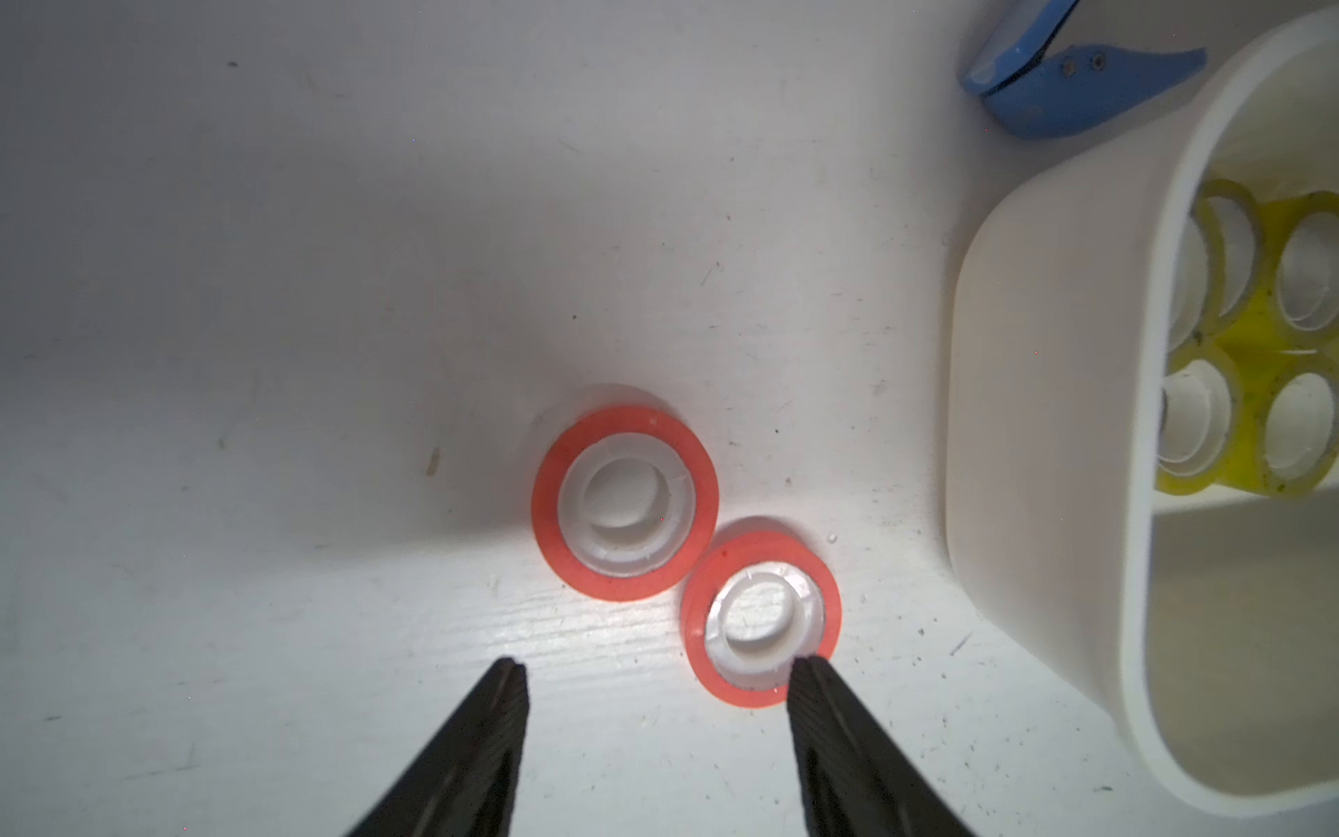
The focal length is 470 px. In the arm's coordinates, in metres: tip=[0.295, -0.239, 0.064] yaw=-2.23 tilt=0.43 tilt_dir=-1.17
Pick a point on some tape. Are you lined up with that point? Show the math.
Tape: pixel (625, 501)
Spot straight below the gripper: (631, 578)
Error right in the picture ≈ -0.002 m
Error up in the picture ≈ 0.020 m
Picture right, in the arm's axes = (cos(yaw), sin(yaw)) = (cos(-2.23), sin(-2.23)) = (-0.612, -0.790)
Picture up, in the arm's axes = (-sin(yaw), cos(yaw)) = (0.790, -0.612)
Move = error right · picture right + error up · picture up = -0.002 · (-0.612, -0.790) + 0.020 · (0.790, -0.612) = (0.017, -0.011) m
Goal = tip + move = (0.295, -0.239) + (0.017, -0.011) = (0.312, -0.250) m
Distance to move = √(0.017² + (-0.011)²) = 0.02025 m
Lined up (within 0.02 m)? 0.02025 ≥ 0.02, so no
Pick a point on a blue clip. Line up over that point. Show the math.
Blue clip: pixel (1048, 97)
Spot straight below the gripper: (631, 578)
Error right in the picture ≈ 0.120 m
Error up in the picture ≈ 0.129 m
Picture right, in the arm's axes = (cos(yaw), sin(yaw)) = (cos(-2.23), sin(-2.23)) = (-0.612, -0.790)
Picture up, in the arm's axes = (-sin(yaw), cos(yaw)) = (0.790, -0.612)
Move = error right · picture right + error up · picture up = 0.120 · (-0.612, -0.790) + 0.129 · (0.790, -0.612) = (0.028, -0.174) m
Goal = tip + move = (0.295, -0.239) + (0.028, -0.174) = (0.323, -0.413) m
Distance to move = √(0.028² + (-0.174)²) = 0.176 m
Lined up to begin with (within 0.02 m)? 0.176 ≥ 0.02, so no
